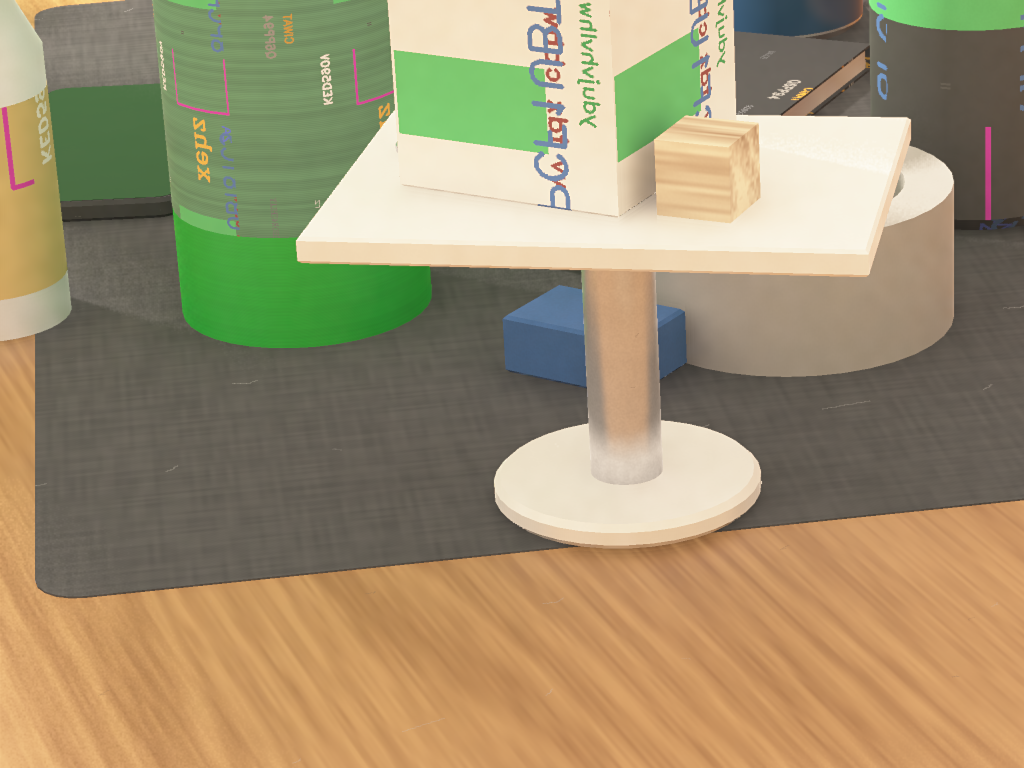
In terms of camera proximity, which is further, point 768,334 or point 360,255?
point 768,334

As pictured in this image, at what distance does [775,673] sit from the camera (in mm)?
919

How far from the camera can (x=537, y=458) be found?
3.409 ft

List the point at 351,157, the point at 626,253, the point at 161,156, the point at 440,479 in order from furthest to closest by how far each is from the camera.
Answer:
the point at 161,156
the point at 351,157
the point at 440,479
the point at 626,253

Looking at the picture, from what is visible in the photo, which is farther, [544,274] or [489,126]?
[544,274]

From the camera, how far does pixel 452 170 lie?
0.980 meters

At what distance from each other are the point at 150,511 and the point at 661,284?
0.195m

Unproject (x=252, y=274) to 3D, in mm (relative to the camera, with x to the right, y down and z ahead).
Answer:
(-88, -37, 1147)

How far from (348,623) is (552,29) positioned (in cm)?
17.7

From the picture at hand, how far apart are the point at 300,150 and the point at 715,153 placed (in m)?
0.225

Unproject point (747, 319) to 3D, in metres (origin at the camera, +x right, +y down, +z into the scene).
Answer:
(0.077, -0.021, 1.104)

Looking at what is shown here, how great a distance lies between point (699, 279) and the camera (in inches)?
43.61

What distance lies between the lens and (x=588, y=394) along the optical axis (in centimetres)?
101.5

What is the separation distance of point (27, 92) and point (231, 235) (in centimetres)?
8.6

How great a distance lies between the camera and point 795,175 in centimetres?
98.2

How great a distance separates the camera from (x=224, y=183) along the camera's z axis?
113.8 centimetres

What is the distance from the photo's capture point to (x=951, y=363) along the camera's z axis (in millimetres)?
1112
